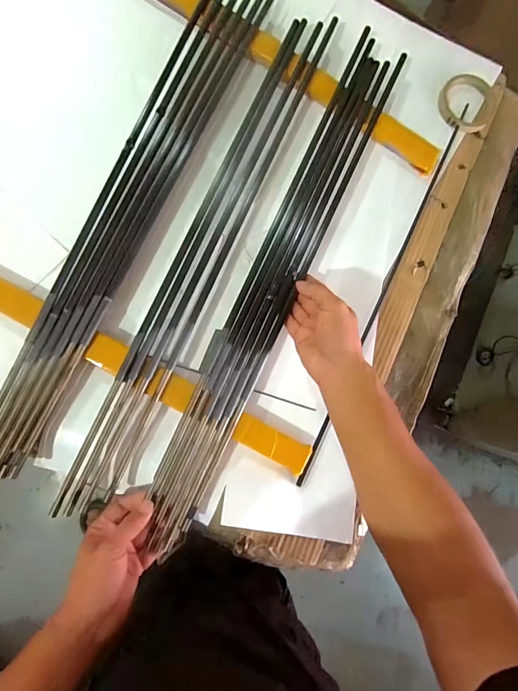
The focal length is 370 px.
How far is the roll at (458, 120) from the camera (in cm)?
59.3
